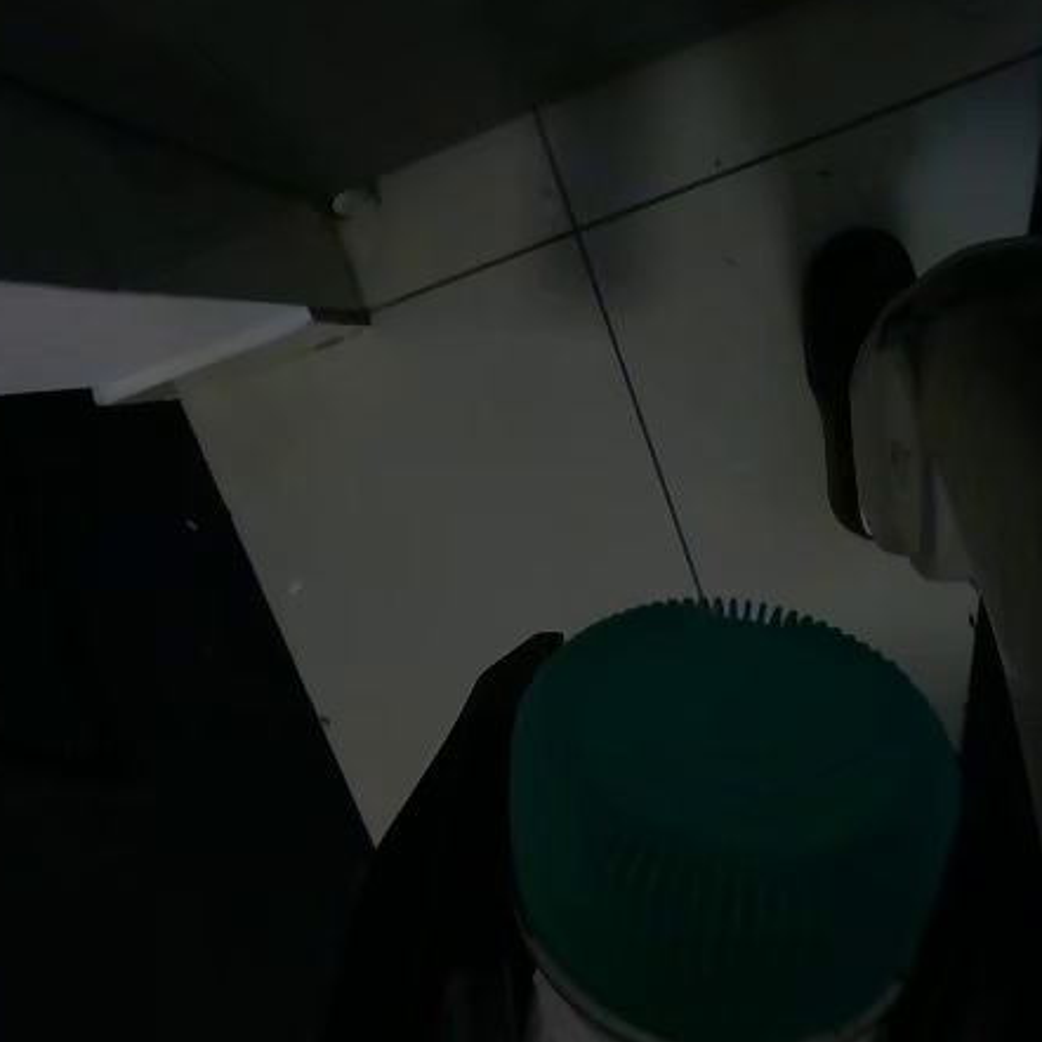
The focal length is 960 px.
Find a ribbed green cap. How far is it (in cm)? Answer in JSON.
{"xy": [736, 798], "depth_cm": 6.7}
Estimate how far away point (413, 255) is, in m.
0.618
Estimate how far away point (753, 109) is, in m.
0.572
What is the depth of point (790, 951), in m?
0.063
